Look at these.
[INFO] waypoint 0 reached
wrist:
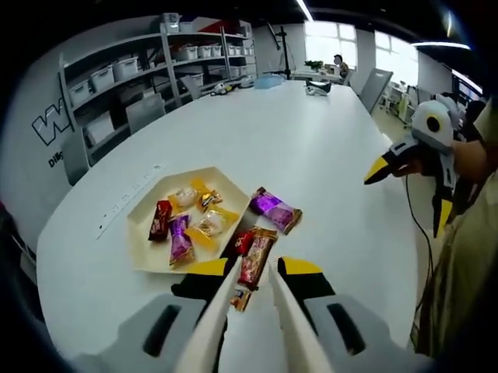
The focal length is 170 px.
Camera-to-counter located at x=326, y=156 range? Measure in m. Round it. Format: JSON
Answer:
{"estimate_m": 0.34}
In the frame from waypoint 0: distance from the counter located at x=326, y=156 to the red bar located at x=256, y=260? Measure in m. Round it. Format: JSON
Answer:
{"estimate_m": 0.28}
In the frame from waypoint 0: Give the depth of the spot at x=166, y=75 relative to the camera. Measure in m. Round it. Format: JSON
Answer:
{"estimate_m": 2.07}
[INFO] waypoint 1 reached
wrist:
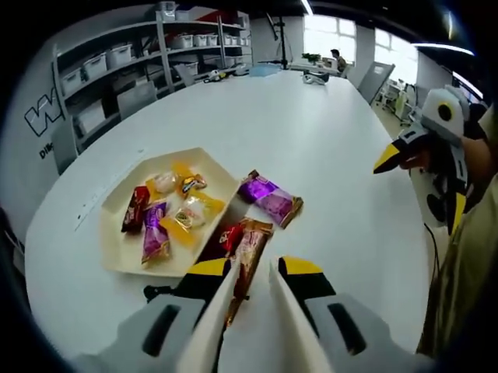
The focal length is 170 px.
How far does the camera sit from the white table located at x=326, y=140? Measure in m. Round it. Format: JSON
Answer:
{"estimate_m": 0.31}
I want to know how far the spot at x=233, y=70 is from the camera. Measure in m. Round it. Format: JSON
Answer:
{"estimate_m": 1.03}
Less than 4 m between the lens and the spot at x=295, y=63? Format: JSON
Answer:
{"estimate": true}
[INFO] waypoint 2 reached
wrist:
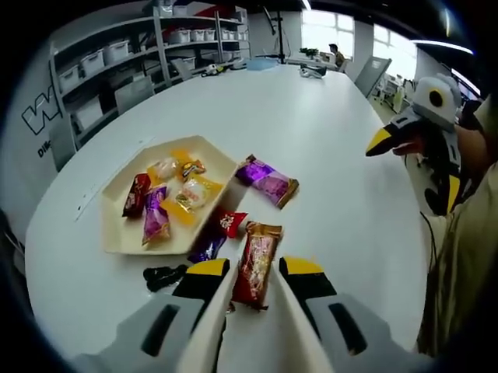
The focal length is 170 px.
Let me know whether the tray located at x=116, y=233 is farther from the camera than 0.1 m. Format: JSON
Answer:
{"estimate": true}
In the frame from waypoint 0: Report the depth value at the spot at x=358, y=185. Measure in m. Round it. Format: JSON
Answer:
{"estimate_m": 0.27}
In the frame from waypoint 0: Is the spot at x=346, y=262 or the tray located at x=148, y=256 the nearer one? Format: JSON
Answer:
{"estimate": "spot at x=346, y=262"}
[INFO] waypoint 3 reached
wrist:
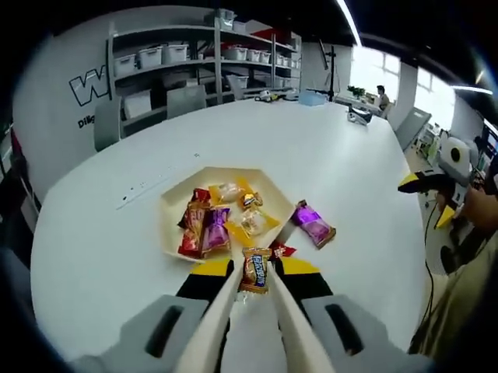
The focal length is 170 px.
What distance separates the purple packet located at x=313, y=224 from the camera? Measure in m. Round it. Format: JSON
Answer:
{"estimate_m": 0.23}
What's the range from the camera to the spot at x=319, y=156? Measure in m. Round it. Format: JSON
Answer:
{"estimate_m": 0.43}
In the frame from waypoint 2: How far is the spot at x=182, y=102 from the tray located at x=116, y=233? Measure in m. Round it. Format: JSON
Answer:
{"estimate_m": 0.55}
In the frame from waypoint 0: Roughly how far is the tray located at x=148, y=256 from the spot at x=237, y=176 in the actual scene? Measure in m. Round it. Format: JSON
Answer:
{"estimate_m": 0.22}
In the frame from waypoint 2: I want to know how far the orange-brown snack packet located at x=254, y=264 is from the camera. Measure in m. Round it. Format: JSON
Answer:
{"estimate_m": 0.13}
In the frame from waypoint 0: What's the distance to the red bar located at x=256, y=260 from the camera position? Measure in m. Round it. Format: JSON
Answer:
{"estimate_m": 0.18}
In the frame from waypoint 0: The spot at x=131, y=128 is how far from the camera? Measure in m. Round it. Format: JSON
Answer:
{"estimate_m": 1.35}
